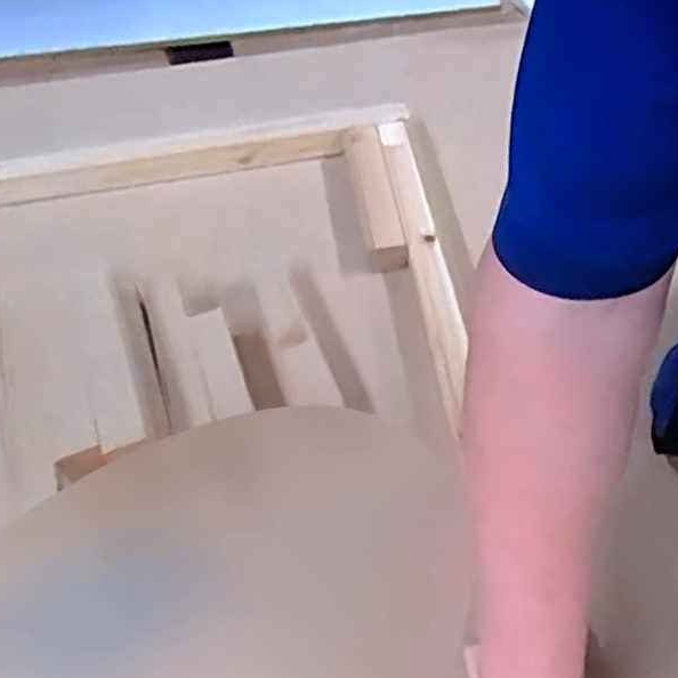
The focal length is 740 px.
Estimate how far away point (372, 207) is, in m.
0.744
